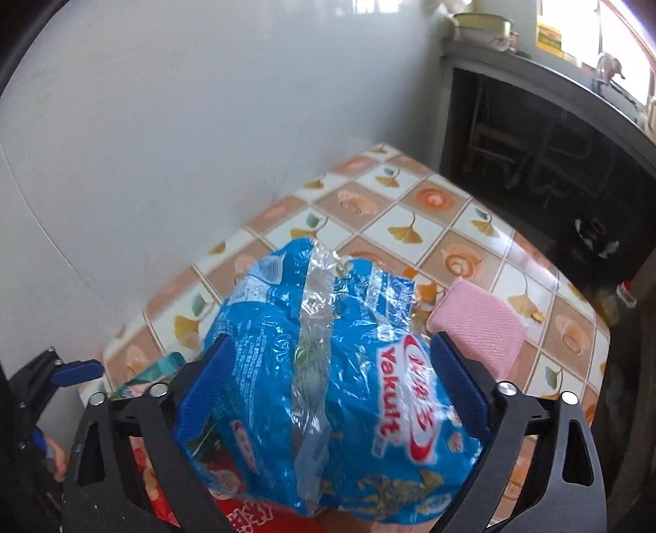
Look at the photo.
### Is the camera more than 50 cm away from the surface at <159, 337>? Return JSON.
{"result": false}

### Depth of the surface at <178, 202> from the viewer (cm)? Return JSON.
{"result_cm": 29.5}

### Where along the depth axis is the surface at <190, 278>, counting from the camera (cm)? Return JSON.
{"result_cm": 33.0}

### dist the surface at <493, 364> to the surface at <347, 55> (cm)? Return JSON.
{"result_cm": 55.7}

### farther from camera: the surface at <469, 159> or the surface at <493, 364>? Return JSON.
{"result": "surface at <469, 159>"}

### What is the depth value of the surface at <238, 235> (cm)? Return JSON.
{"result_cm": 40.7}

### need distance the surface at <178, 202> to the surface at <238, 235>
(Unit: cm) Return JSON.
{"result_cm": 13.0}

